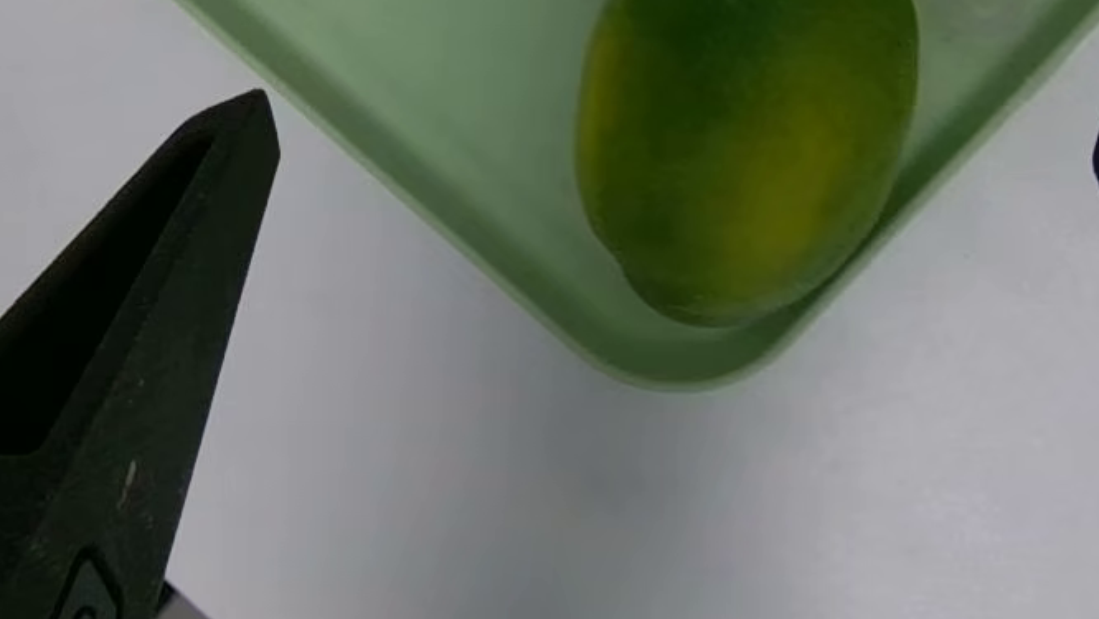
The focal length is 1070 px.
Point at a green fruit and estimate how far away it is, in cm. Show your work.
Pixel: (753, 50)
Edges: (586, 64), (900, 148)
Apparent size = √((900 − 586)² + (148 − 64)²) = 325 px
True size ≈ 6.0 cm
Distance from the camera = focal length × true size ÷ apparent size = 1070 × 6.0 ÷ 325 = 19.8 cm
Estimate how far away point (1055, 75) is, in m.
0.230
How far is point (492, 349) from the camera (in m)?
0.272
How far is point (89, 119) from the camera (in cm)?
28.4
